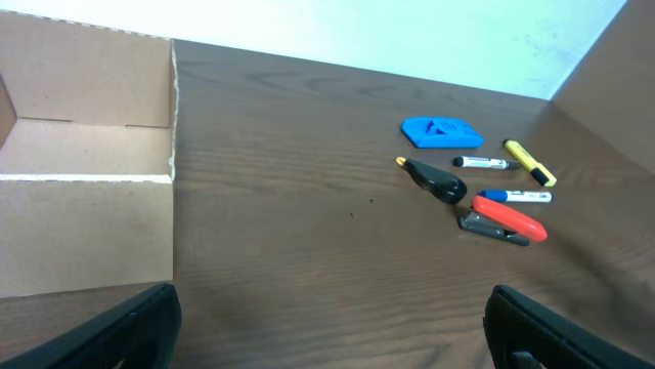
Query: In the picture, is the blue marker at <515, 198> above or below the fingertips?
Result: Above.
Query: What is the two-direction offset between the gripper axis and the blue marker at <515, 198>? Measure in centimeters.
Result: Right: 25.9 centimeters / down: 14.7 centimeters.
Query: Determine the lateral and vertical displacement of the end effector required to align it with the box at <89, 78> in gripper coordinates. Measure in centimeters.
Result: Left: 21.8 centimeters / up: 2.8 centimeters.
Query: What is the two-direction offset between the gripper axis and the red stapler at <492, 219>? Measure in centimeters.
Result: Right: 18.7 centimeters / down: 13.0 centimeters.
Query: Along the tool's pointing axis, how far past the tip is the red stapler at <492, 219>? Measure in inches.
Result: Approximately 10.0 inches.
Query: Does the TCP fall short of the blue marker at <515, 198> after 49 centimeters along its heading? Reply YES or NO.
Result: NO.
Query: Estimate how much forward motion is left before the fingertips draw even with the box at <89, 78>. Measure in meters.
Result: Approximately 0.239 meters.
